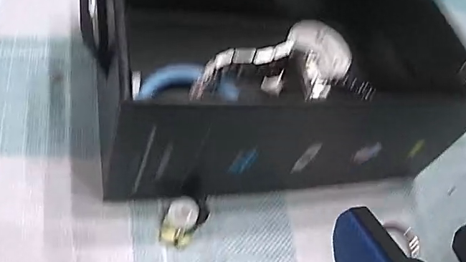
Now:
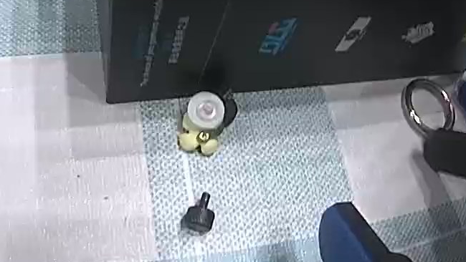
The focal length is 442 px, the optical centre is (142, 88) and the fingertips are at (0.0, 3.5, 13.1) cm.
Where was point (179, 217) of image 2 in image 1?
out of view
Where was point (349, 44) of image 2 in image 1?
[303, 165]
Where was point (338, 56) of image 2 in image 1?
[294, 174]
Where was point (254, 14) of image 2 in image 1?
[224, 147]
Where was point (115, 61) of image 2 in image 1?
[112, 172]
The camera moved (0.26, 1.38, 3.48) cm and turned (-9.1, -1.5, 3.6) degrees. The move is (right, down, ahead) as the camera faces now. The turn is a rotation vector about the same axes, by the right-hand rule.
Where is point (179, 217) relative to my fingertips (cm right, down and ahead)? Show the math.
Match in image 1: out of view, so can't triangulate
Depth ≈ 13.0 cm
Right of the camera = (x − centre x) × depth ÷ focal length = (179 − 142) × 13.0 ÷ 442 = 1.1 cm
Down from the camera = (y − centre y) × depth ÷ focal length = (217 − 88) × 13.0 ÷ 442 = 3.8 cm
Offset = (right, down, depth) − fingertips = (1.1, 3.8, 13.0) − (0.0, 3.5, 13.1) = (1.1, 0.3, -0.1) cm
Between the fingers? yes
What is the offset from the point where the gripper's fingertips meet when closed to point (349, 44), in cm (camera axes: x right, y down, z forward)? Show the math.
Match in image 1: (303, 165)
Lens distortion: too large to triangulate
Depth ≈ 13.4 cm
Right of the camera ≈ 6.8 cm
Down from the camera ≈ -1.4 cm
Offset = (right, down, depth) − fingertips = (6.8, -1.4, 13.4) − (0.0, 3.5, 13.1) = (6.8, -4.9, 0.3) cm
Between the fingers? no
